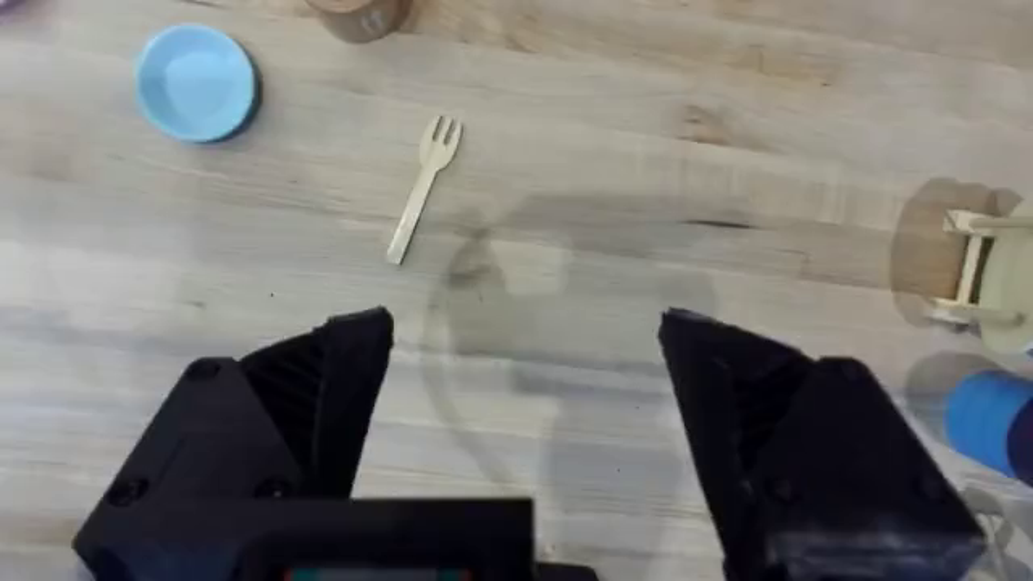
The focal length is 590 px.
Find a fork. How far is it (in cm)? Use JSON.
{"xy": [439, 144], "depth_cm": 42.5}
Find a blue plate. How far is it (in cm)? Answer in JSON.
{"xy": [196, 71], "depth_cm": 41.1}
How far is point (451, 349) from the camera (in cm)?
44.1
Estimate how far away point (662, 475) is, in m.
0.459
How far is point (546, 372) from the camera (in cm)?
44.7
